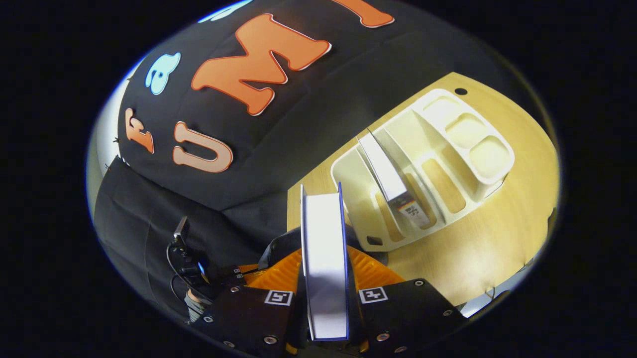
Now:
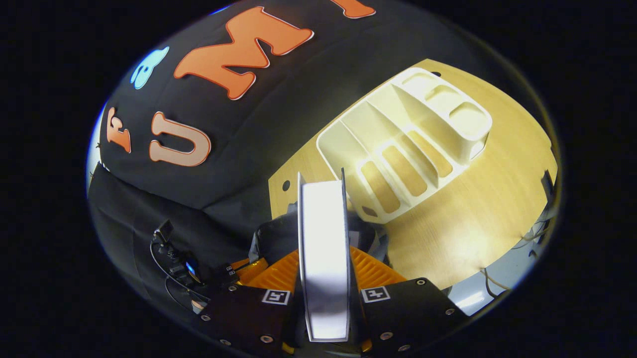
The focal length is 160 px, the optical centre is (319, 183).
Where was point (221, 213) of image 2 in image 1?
[239, 217]
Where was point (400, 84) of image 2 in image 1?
[421, 110]
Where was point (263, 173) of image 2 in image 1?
[282, 184]
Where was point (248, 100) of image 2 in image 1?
[267, 115]
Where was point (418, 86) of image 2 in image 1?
[440, 113]
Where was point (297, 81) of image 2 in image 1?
[317, 99]
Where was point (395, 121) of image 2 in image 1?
[414, 148]
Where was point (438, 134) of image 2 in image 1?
[456, 167]
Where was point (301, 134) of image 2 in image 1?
[321, 150]
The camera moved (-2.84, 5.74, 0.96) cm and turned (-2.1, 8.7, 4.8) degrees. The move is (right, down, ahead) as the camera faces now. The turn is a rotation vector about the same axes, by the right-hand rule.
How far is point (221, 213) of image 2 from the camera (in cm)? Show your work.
Match in image 1: (239, 217)
Lens distortion: too large to triangulate
Depth by eye ~ 89.3 cm
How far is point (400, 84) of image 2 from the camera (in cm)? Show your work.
Match in image 1: (421, 110)
Lens distortion: too large to triangulate
Depth by eye ~ 26.1 cm
